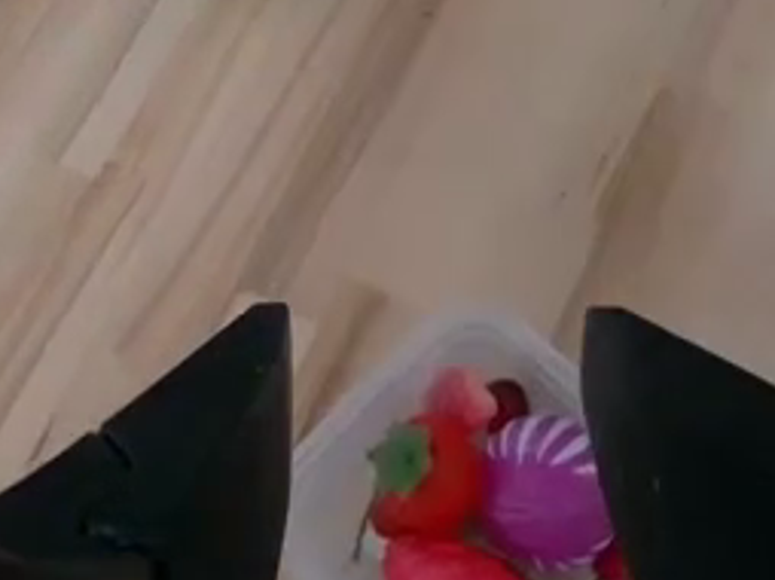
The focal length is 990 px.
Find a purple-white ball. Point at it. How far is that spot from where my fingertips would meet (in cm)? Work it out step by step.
Where the fingertips would meet: at (440, 361), depth ≈ 11.0 cm
Purple-white ball: at (547, 526), depth ≈ 34.3 cm
Ahead = object depth - fingertip depth = 34.3 - 11.0 = 23.3 cm
Right of the fingertips ≈ 5.9 cm
Down from the fingertips ≈ 9.9 cm
Distance = sqrt(ahead^2 + right^2 + down^2) = sqrt(23.3^2 + 5.9^2 + 9.9^2) = 26.0 cm
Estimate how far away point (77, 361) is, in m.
0.449
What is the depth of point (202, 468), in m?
0.069
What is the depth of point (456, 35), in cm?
48.1
